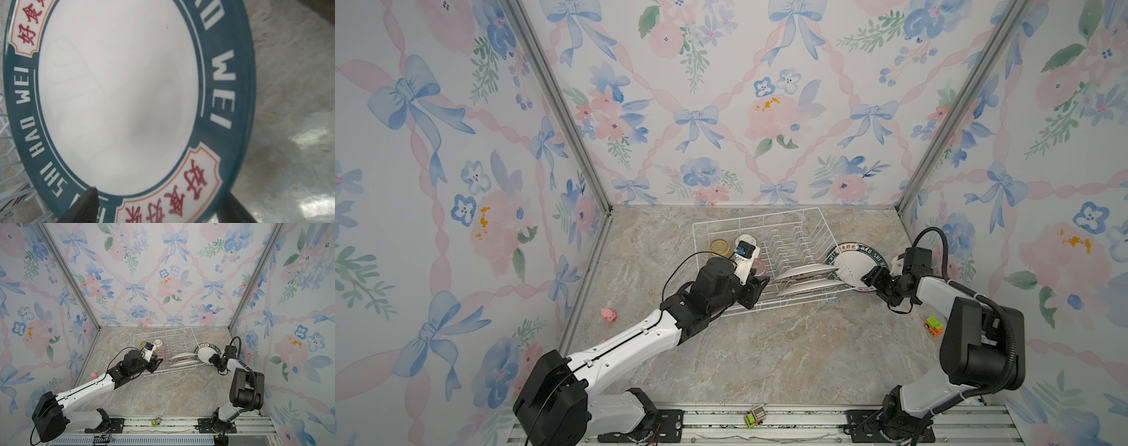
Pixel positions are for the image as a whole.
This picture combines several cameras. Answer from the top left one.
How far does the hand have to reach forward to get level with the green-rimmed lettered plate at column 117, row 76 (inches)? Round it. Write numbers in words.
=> two inches
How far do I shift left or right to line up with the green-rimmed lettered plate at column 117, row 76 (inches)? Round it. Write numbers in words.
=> one inch left
